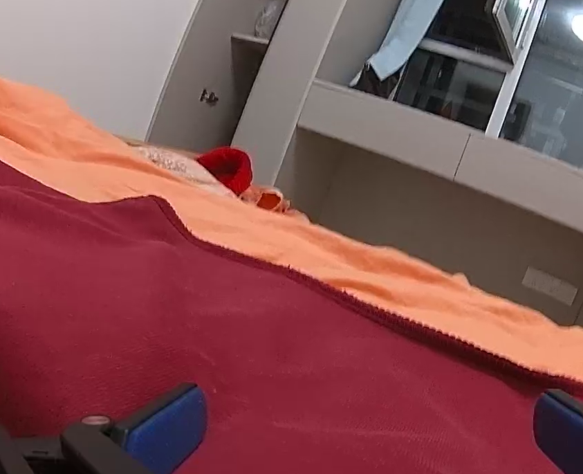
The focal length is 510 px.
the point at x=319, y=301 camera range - 0.4 m
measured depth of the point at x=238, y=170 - 1.5 m
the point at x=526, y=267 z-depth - 2.2 m
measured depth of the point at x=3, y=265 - 0.2 m
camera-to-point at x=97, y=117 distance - 2.0 m
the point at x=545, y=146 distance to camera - 2.4 m
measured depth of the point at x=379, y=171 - 2.5 m
